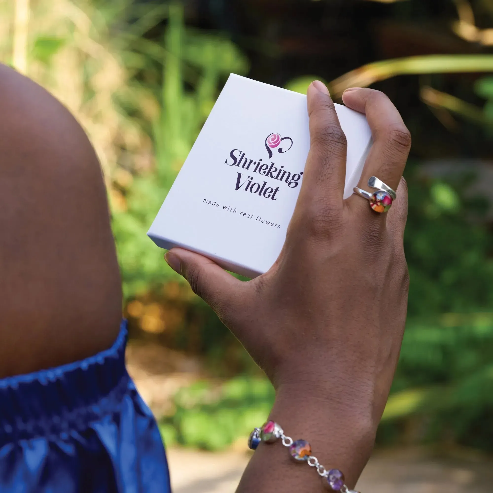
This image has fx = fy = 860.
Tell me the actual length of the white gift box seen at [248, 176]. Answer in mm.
104
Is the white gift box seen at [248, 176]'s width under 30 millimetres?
No.
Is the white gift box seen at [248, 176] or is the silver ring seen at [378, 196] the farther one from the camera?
white gift box
